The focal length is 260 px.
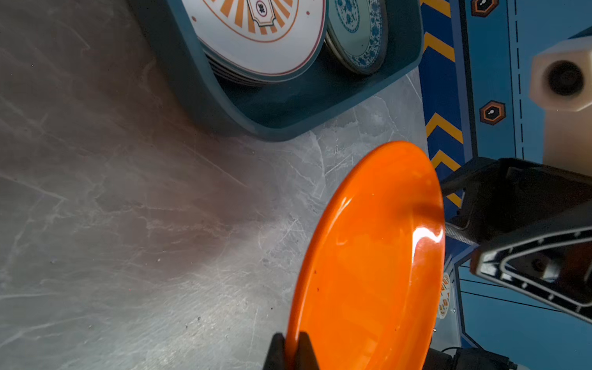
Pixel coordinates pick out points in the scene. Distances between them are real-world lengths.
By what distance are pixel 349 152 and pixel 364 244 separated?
0.242m

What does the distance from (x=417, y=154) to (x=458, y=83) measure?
1.893 ft

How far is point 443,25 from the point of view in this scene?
583 millimetres

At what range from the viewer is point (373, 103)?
0.414m

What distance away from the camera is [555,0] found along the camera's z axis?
475 mm

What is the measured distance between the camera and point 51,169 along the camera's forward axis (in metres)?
0.145

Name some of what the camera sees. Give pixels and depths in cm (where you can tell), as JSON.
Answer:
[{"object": "white sunburst plate", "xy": [250, 9], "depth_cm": 21.4}, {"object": "blue patterned plate", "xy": [357, 22], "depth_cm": 34.8}, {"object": "bin", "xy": [185, 70]}]

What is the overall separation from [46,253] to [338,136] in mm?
296

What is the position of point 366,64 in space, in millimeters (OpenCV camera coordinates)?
(90, -145, 347)

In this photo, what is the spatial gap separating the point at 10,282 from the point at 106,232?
4.6 cm

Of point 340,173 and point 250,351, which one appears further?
point 340,173

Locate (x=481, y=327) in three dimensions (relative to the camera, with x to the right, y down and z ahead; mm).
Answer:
(495, 356, 693)

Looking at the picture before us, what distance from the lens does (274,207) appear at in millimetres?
260

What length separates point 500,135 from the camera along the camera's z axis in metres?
0.567

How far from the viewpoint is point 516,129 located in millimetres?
550

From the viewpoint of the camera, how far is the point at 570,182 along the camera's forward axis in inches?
6.43

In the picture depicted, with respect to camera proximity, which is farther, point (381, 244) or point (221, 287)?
point (221, 287)

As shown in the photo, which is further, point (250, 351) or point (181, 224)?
point (250, 351)
